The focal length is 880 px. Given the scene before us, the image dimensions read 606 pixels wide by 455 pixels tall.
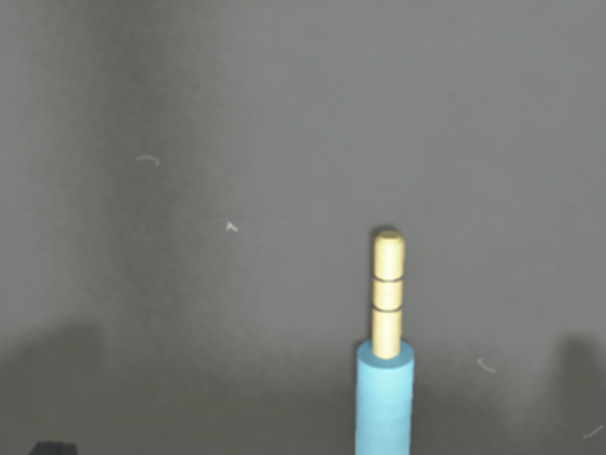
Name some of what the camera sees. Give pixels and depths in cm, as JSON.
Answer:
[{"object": "plug", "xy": [385, 374], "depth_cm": 19.6}]

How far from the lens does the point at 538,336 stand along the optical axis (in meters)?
0.20

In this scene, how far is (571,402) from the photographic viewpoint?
21.2 centimetres

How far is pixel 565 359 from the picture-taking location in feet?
0.68

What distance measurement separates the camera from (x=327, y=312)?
204 millimetres

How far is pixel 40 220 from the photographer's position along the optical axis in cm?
19.8

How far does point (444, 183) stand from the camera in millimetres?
189

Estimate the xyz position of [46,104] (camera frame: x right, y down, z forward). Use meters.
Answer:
(-0.054, -0.026, 0.186)

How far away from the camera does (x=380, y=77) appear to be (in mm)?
179

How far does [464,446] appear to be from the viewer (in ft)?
0.72
